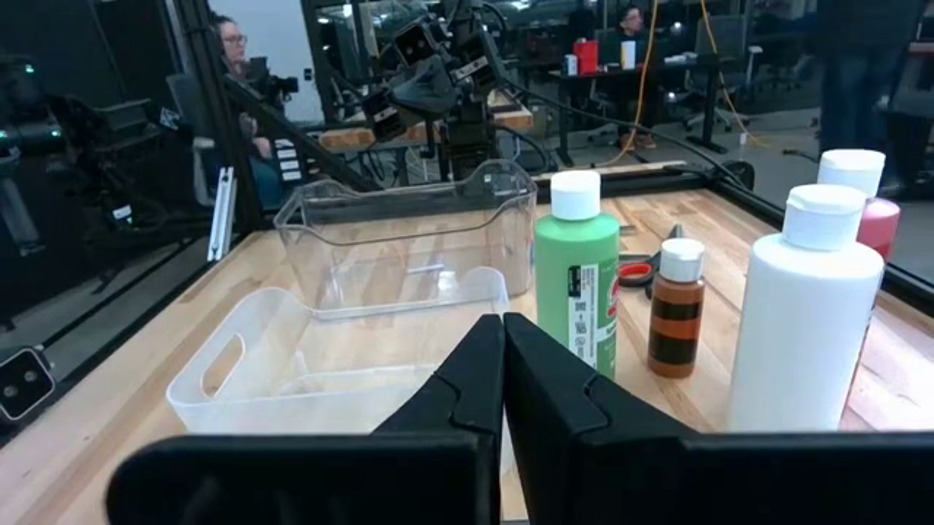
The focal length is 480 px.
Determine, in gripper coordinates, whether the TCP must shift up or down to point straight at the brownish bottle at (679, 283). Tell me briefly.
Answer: Move the gripper down.
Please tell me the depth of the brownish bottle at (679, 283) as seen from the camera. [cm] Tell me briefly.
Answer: About 31.8 centimetres.
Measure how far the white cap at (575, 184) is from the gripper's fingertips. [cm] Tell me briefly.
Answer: I estimate 16.7 centimetres.
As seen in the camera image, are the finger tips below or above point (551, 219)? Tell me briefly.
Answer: The finger tips appear below point (551, 219) in the camera image.
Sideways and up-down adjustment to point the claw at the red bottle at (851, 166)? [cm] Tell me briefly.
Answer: Slide 19.2 centimetres to the right and 1.5 centimetres up.
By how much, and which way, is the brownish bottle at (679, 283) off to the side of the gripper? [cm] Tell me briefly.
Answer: That's 13.3 centimetres to the right.
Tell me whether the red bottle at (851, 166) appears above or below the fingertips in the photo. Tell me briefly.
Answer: In the photo, the red bottle at (851, 166) is above the fingertips.
